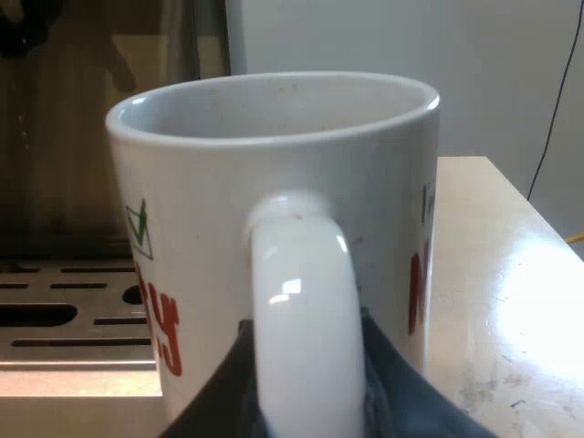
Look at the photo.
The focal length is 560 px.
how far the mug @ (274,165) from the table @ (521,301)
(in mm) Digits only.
328

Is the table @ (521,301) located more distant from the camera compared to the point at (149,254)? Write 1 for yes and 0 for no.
1

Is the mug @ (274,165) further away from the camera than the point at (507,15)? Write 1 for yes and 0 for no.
0

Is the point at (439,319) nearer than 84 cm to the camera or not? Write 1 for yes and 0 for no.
1

